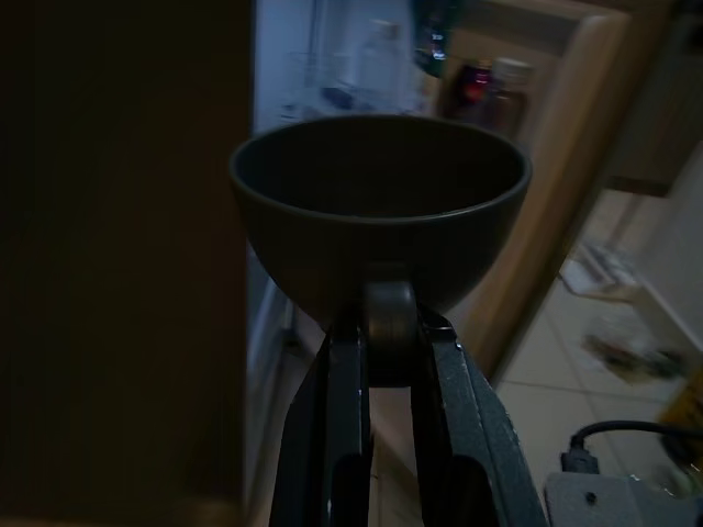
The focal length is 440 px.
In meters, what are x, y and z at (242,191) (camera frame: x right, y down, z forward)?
(-0.029, -0.019, 0.114)

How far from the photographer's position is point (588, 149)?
1.475ft

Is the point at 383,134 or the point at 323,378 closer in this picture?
the point at 323,378

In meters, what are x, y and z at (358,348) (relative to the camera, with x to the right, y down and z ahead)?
(0.001, 0.016, 0.084)

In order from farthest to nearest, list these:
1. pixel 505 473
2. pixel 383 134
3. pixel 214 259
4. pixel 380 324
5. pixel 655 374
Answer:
pixel 655 374
pixel 214 259
pixel 383 134
pixel 380 324
pixel 505 473

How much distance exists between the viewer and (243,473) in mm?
610

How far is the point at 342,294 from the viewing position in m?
0.109

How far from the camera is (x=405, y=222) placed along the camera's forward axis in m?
0.096

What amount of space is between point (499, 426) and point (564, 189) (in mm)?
469

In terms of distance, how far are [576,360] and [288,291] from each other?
4.113 ft

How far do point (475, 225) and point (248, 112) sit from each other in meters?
0.250

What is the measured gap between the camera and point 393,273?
101 millimetres

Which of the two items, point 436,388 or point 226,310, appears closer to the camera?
point 436,388

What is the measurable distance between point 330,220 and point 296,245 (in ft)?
0.041

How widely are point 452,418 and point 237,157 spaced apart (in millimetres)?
96

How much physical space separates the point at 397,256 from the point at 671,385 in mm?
1377

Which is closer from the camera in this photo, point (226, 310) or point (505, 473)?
point (505, 473)

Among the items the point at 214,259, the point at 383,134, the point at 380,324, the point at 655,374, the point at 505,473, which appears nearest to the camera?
the point at 505,473

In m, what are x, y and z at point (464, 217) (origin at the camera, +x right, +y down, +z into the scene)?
(0.025, -0.010, 0.098)

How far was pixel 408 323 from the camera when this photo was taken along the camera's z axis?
0.090 m

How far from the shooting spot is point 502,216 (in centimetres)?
10.5

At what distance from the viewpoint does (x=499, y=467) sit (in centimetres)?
6.4

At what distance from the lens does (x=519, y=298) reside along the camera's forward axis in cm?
56.2
